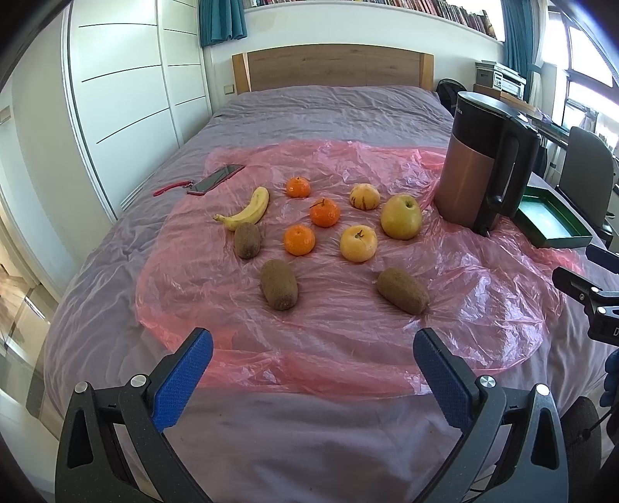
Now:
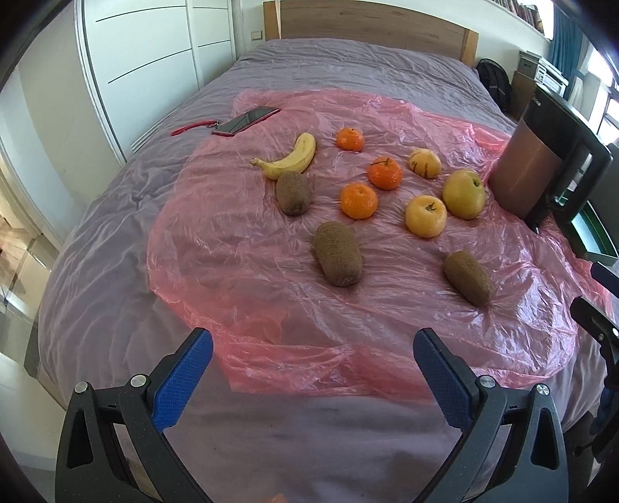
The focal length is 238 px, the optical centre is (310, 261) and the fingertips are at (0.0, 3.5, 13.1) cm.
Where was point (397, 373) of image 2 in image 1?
[321, 373]
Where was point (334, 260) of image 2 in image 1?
[271, 290]
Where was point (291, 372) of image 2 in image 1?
[229, 369]
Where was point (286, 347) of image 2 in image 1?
[227, 351]
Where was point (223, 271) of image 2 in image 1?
[192, 305]
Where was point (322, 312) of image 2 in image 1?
[262, 330]
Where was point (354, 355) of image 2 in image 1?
[283, 359]
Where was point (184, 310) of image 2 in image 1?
[164, 336]
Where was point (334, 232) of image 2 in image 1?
[273, 268]
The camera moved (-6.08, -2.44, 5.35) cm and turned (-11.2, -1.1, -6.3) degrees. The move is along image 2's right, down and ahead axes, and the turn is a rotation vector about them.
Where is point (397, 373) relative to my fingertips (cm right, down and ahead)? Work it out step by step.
Same point in image 1: (321, 373)
Lens distortion: too large to triangulate
Depth by eye ≈ 15.7 cm
Right of the camera ≈ 6.5 cm
Down from the camera ≈ 8.5 cm
Offset = (right, down, depth) - fingertips = (6.5, 8.5, 15.7) - (0.0, 3.5, 13.1) = (6.5, 5.0, 2.6) cm
Between the fingers? no
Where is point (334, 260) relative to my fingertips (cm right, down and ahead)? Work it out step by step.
Same point in image 1: (271, 290)
Lens distortion: small
Corrected for the turn = (271, 290) rotated by (11.2, 1.1, 6.3) degrees = (275, 239)
Disparity in x = 275 - 334 = -59 px
Pixels from centre = 275 - 310 = -35 px
Depth = (focal length × move right - pixels from centre × move ahead) / disparity = (238 × (-6.08) - (-35) × 5.35) / (-59) = (-1447.04 - (-187.25)) / (-59) = -1259.79 / (-59) = 21.4 cm
Right of the camera = (x - centre x) × depth / focal length = (334 - 310) × 21.4 / 238 = 2.2 cm
Down from the camera = (y - centre y) × depth / focal length = (260 - 261) × 21.4 / 238 = -0.1 cm
Offset = (right, down, depth) - fingertips = (2.2, -0.1, 21.4) - (0.0, 3.5, 13.1) = (2.2, -3.6, 8.3) cm
Between the fingers? no
